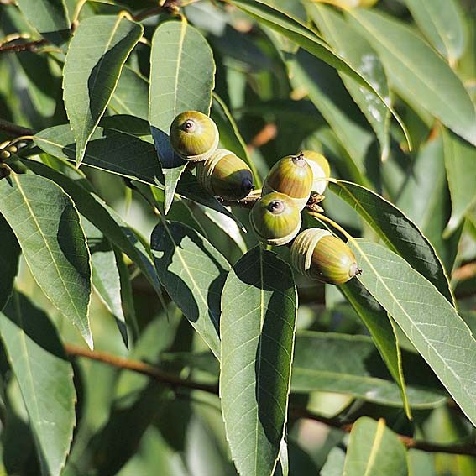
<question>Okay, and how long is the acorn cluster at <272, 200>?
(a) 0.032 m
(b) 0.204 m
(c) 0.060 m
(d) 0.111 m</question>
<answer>c</answer>
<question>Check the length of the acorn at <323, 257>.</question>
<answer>0.018 m.</answer>
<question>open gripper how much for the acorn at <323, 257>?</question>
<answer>0.012 m.</answer>
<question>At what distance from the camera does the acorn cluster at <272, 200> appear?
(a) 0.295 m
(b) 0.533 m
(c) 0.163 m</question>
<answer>a</answer>
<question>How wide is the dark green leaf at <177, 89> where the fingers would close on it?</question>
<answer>0.017 m.</answer>
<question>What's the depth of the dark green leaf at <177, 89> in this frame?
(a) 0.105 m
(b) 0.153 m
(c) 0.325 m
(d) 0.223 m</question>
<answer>c</answer>
